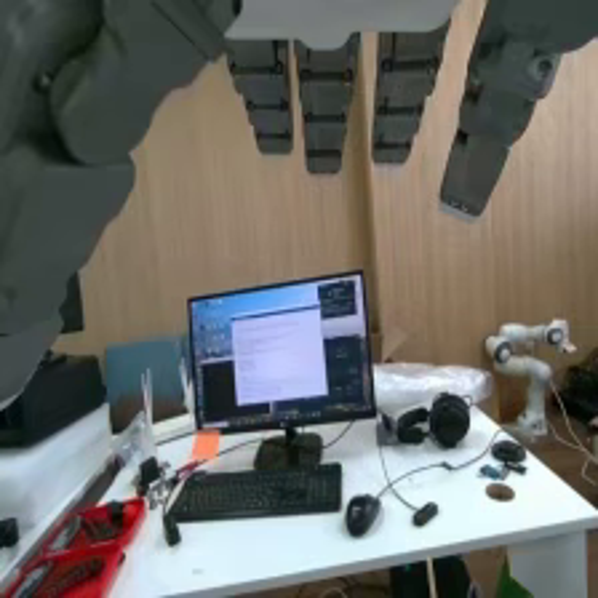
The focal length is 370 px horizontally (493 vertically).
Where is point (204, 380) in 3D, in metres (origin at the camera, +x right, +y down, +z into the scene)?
(-0.301, 0.190, 1.117)

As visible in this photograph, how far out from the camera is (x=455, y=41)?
2.527m

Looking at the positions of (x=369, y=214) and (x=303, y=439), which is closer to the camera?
(x=303, y=439)

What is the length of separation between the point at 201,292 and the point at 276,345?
72.40 inches

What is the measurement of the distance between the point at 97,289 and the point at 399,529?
2698mm

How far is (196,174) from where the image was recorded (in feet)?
9.051

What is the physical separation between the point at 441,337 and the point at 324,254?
96.6cm

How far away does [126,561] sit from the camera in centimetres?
80.9

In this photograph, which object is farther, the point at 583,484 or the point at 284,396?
the point at 583,484

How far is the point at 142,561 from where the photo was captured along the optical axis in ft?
2.632

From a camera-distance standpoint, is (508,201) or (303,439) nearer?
(303,439)

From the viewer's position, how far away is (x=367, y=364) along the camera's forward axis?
3.470 feet

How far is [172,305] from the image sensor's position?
278.8 cm

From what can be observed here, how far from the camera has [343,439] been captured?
1160 millimetres

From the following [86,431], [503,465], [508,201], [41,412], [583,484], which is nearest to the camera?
[503,465]

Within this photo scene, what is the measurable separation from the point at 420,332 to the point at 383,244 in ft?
1.771

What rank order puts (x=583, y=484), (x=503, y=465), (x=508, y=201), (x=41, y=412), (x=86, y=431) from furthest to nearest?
1. (x=508, y=201)
2. (x=583, y=484)
3. (x=86, y=431)
4. (x=41, y=412)
5. (x=503, y=465)

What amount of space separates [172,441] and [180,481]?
10.86 inches

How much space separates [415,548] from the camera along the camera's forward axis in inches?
28.74

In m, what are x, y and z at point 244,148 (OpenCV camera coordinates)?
(-0.443, -0.852, 2.759)

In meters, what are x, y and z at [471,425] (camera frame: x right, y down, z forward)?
(0.514, 0.295, 1.112)

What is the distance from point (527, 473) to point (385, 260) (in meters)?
1.767

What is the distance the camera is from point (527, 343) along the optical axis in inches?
104.71
